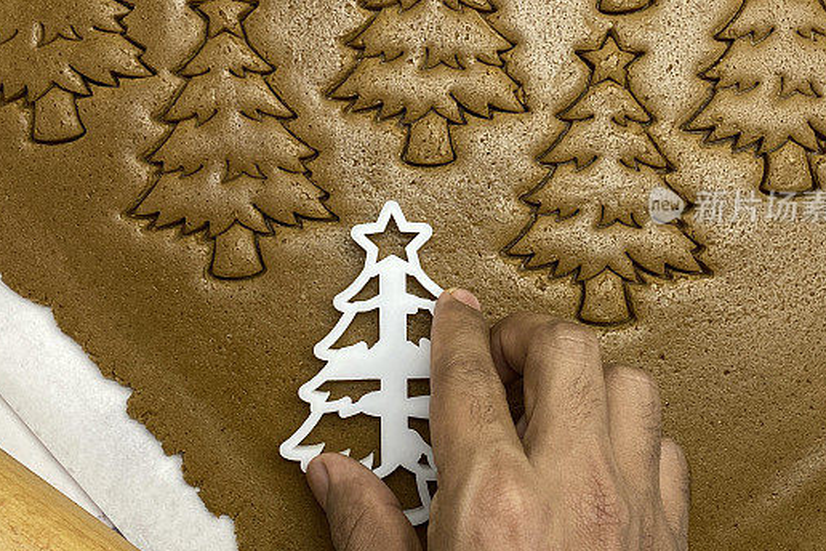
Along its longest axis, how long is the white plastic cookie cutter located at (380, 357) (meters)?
0.095 m
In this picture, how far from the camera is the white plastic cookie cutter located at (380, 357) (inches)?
17.1 in
